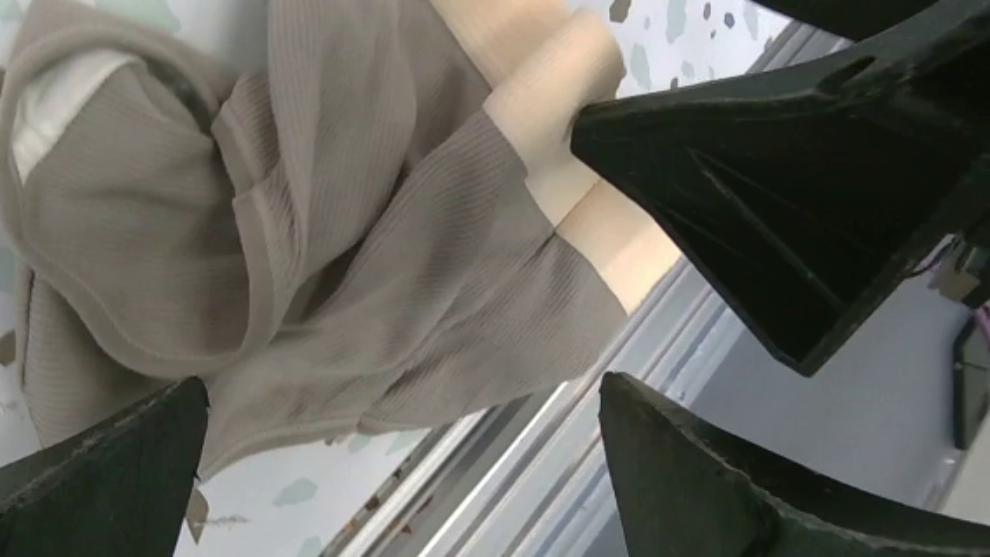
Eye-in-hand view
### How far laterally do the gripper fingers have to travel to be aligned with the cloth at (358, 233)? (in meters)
Something like 0.015 m left.

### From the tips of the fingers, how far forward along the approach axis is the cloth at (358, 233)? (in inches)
About 2.3 in.

